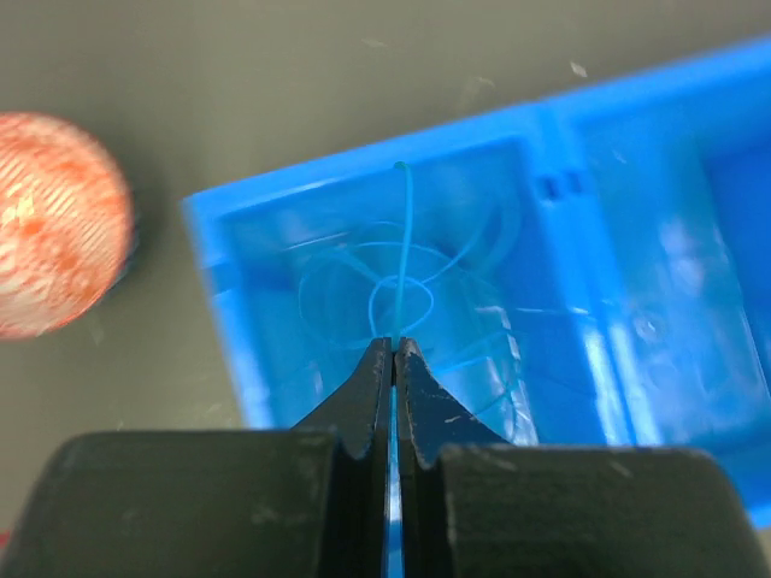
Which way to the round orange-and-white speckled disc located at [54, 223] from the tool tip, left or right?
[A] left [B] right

A

